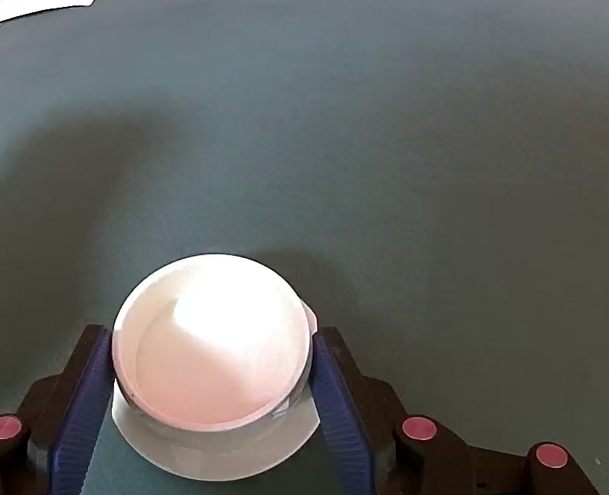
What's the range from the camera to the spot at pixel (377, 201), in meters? Somewhere near 0.181 meters.
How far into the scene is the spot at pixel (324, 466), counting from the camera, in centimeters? The depth is 11.9 centimeters.
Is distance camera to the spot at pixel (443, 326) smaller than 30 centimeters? yes
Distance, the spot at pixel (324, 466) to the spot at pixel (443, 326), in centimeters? ~5.7 centimeters
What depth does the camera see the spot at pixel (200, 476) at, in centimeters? Estimated at 10.9 centimeters.
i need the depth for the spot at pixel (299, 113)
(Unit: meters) About 0.219 meters from the camera.
